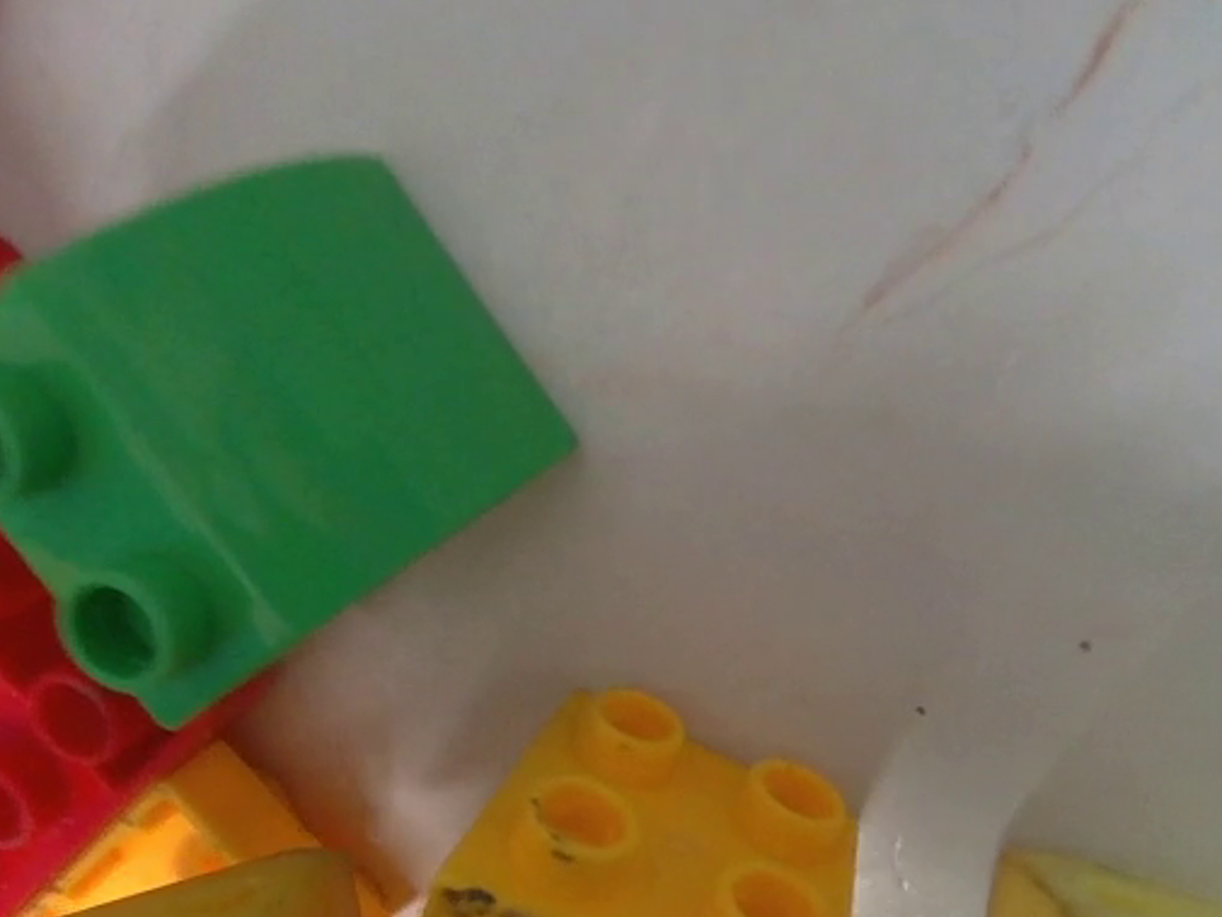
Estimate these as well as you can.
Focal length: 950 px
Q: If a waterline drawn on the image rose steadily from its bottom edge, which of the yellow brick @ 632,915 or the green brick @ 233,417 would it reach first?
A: the yellow brick
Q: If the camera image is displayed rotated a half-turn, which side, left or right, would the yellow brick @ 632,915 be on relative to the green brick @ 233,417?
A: left
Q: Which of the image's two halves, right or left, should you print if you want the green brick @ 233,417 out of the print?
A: right
